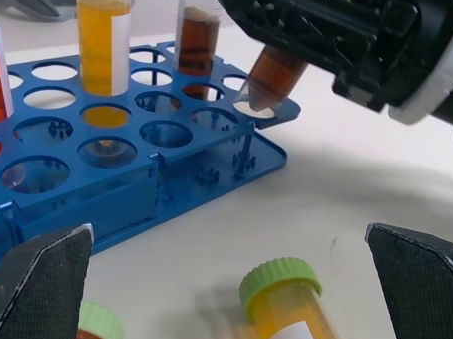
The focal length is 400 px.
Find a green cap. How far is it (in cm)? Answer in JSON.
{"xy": [288, 269], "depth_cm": 15.9}
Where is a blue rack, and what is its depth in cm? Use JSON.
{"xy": [176, 137], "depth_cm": 21.7}
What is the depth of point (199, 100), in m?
0.241
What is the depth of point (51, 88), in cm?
23.3
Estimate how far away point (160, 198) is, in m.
0.228
